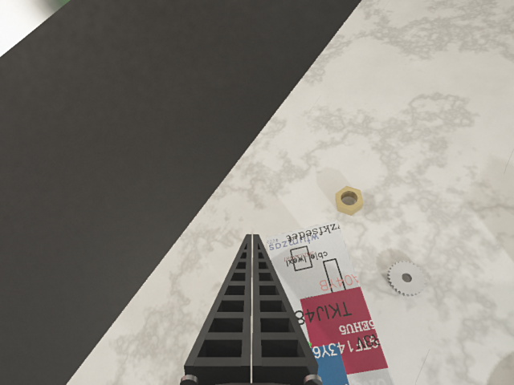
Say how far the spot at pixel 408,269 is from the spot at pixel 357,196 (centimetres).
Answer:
10.0
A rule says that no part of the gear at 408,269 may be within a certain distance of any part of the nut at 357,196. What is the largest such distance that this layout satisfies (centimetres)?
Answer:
7.5
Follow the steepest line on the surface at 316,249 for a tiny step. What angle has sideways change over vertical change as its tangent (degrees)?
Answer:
90
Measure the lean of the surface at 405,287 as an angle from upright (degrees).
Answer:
90
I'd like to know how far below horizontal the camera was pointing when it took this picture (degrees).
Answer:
59
